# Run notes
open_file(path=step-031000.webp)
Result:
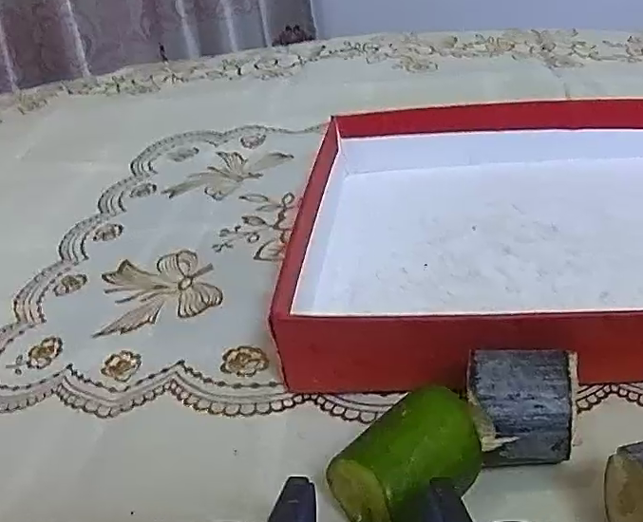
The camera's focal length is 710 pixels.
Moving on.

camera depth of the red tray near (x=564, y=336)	0.213 meters
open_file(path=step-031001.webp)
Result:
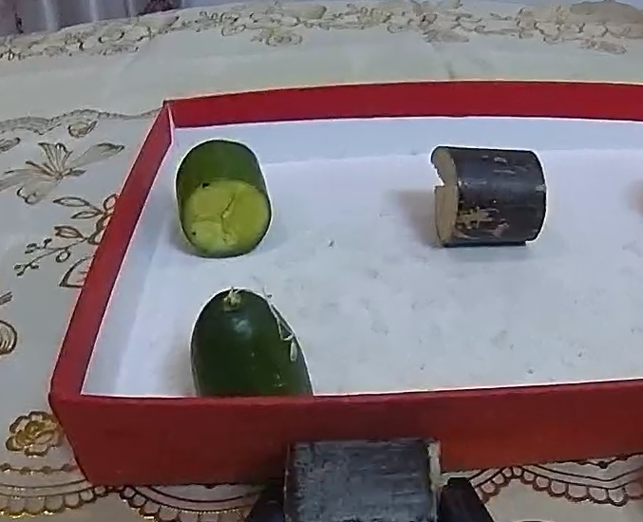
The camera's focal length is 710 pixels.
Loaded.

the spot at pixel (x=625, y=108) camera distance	0.313 meters
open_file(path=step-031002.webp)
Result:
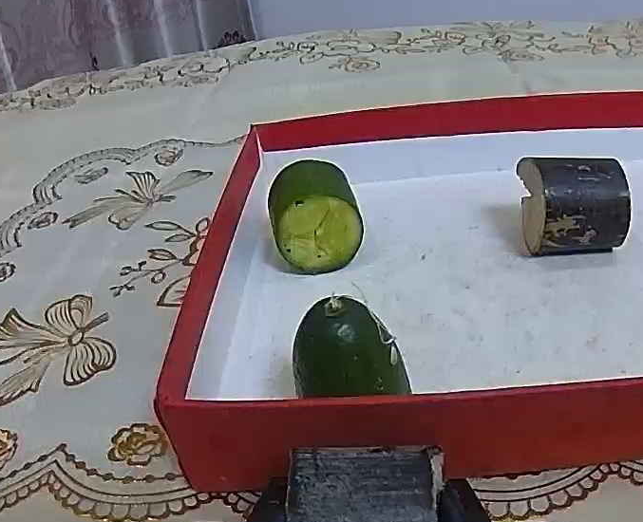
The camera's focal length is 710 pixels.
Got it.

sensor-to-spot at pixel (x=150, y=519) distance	0.175 meters
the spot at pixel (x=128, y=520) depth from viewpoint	0.175 meters
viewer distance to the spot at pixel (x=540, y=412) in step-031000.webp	0.187 meters
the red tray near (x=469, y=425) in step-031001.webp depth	0.159 meters
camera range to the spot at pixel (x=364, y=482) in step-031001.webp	0.130 meters
